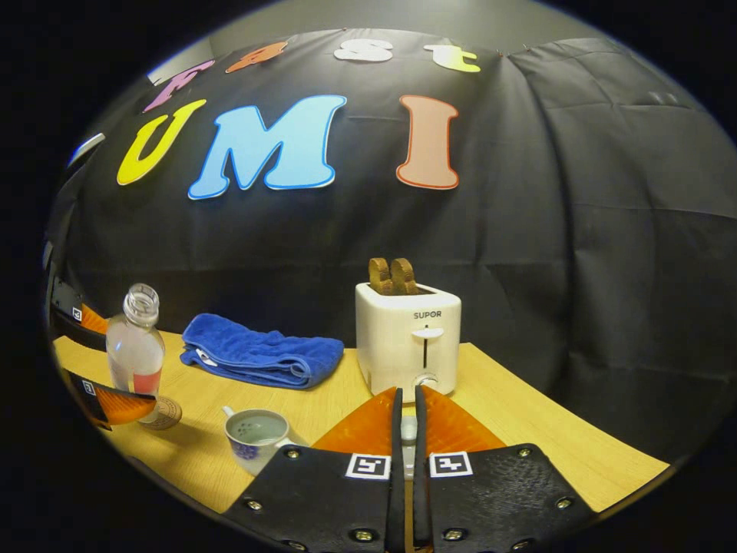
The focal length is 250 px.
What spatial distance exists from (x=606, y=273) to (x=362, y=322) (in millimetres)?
484

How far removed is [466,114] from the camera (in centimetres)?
50.3

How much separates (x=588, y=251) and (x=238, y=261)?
0.732 m

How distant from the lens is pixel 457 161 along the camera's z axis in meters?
0.513

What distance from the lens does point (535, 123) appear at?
434 millimetres

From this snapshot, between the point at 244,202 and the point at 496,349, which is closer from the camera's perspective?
the point at 244,202

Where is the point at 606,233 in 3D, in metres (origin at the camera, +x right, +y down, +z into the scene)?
(0.474, -0.108, 0.315)

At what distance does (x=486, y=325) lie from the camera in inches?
20.78

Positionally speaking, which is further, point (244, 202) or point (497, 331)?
point (497, 331)

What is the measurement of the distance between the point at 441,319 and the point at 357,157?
417 millimetres

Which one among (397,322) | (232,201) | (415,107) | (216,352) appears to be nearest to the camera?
(397,322)

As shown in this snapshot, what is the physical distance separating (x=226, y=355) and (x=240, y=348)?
37 mm

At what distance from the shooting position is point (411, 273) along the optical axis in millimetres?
367

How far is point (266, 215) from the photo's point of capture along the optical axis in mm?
464

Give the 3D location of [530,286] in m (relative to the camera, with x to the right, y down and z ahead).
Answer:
(0.360, 0.025, 0.461)

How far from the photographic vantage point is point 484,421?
226 mm

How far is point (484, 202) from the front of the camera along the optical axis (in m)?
0.528

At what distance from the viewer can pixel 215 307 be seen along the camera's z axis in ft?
1.568

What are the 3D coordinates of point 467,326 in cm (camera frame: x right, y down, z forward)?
(23.6, 13.8, 54.2)

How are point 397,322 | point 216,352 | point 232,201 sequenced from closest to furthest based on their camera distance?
point 397,322
point 216,352
point 232,201

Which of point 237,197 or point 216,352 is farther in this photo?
point 237,197

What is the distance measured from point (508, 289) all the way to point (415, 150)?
430 millimetres

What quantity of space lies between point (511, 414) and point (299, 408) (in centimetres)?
28.1
